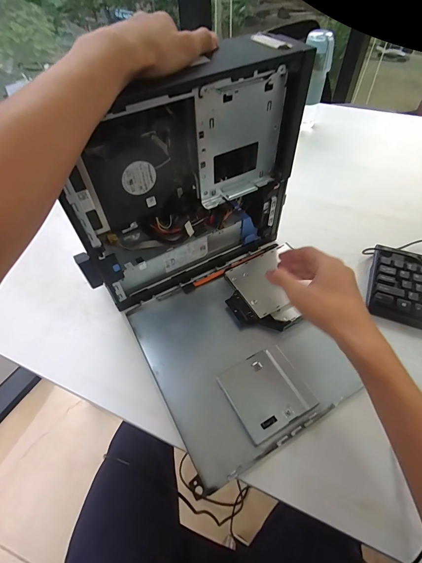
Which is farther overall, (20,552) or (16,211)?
(20,552)

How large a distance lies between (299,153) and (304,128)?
115 millimetres

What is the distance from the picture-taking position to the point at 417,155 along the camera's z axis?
0.765 metres

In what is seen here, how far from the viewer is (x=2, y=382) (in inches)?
43.49

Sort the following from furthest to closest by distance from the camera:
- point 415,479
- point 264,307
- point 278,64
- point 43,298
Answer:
1. point 43,298
2. point 264,307
3. point 278,64
4. point 415,479

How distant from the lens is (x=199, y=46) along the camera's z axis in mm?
297

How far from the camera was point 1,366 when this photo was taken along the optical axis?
111.3cm

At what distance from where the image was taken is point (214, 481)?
326 mm

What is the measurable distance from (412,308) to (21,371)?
51.00 inches

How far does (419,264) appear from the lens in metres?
0.464

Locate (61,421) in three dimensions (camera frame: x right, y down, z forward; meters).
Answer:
(-0.549, 0.515, 1.066)

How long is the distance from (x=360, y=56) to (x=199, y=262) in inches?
68.91

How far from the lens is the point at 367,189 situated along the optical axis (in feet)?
2.265

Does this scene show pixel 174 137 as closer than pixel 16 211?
No

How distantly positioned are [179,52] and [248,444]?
425mm

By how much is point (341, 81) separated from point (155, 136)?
1.779 metres

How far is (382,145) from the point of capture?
0.786 metres

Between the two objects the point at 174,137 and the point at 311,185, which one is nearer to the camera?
the point at 174,137

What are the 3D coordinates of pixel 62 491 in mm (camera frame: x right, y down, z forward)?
(-487, 689, 952)

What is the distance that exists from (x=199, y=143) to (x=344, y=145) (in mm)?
622

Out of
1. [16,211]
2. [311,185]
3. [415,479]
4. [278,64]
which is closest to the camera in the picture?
[16,211]

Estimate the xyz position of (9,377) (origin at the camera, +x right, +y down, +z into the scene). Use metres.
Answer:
(-0.777, 0.369, 1.118)

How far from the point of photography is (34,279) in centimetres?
52.0
